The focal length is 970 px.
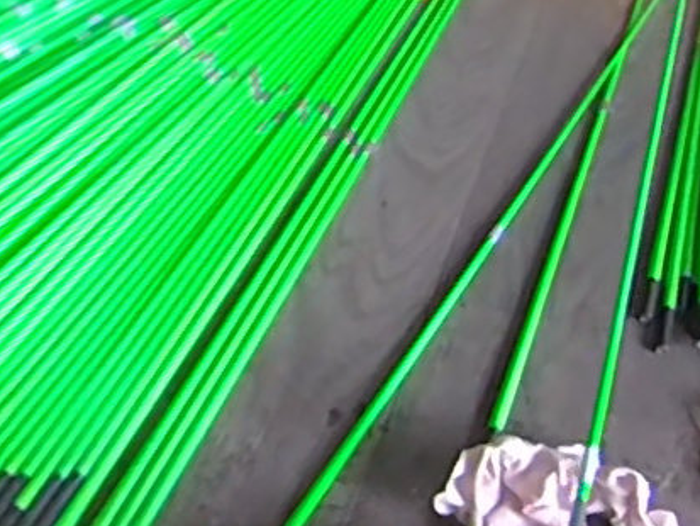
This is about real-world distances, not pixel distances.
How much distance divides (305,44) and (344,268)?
0.284 meters

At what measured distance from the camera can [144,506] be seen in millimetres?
524

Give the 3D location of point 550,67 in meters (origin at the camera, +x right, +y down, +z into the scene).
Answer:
(0.174, -0.169, 0.836)

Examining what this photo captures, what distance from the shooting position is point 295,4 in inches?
35.90

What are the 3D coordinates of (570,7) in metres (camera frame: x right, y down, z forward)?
(0.210, -0.241, 0.918)

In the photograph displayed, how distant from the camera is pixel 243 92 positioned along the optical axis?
820mm

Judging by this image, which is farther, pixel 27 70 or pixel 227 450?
pixel 27 70

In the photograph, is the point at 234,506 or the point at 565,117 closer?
the point at 234,506

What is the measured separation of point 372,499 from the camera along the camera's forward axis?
526mm

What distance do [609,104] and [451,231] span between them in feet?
0.709

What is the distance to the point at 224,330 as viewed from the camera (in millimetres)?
631

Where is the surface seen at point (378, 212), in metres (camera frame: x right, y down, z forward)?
(0.022, -0.036, 0.716)

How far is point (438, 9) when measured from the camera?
914 millimetres

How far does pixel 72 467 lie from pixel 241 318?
14.9 cm

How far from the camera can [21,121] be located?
2.634ft

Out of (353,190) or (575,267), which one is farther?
(353,190)

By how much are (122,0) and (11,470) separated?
488 millimetres

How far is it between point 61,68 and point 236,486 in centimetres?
44.1

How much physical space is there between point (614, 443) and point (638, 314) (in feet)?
0.383

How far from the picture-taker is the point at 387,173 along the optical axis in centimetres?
74.5

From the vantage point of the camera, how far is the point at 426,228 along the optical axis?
2.275ft

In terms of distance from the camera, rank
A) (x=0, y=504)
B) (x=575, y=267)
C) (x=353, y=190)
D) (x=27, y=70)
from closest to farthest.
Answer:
(x=0, y=504) < (x=575, y=267) < (x=353, y=190) < (x=27, y=70)

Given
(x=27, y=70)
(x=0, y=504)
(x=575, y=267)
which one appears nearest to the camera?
(x=0, y=504)
